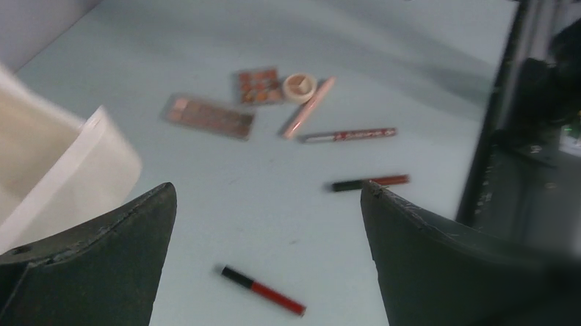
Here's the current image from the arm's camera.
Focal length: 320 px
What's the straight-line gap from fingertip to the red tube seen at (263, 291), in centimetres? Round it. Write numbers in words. Twenty-five centimetres
